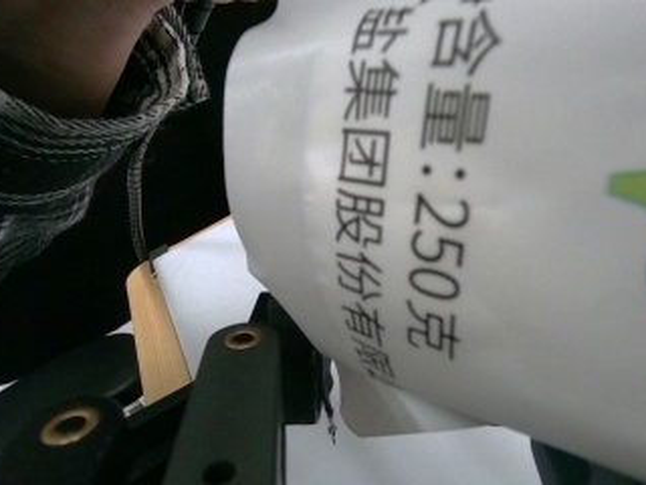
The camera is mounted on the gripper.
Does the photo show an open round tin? no
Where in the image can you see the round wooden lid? I don't see the round wooden lid anywhere in the frame.
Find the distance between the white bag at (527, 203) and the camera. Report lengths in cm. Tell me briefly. The white bag at (527, 203) appears at a camera distance of 4.7 centimeters.
